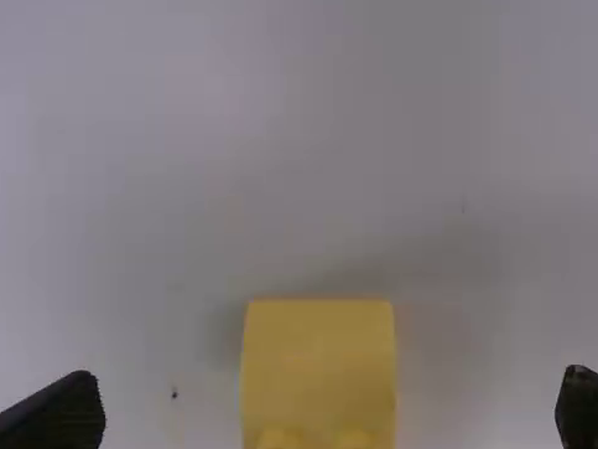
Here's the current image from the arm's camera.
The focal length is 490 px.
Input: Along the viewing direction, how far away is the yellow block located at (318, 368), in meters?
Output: Around 0.091 meters
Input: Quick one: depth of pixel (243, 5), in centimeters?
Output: Around 8.6 centimeters
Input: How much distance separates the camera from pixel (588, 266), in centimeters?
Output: Around 9.9 centimeters
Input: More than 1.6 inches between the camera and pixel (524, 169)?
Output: Yep
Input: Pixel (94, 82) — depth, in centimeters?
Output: Around 9.4 centimeters
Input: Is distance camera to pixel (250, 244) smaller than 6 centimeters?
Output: Nope
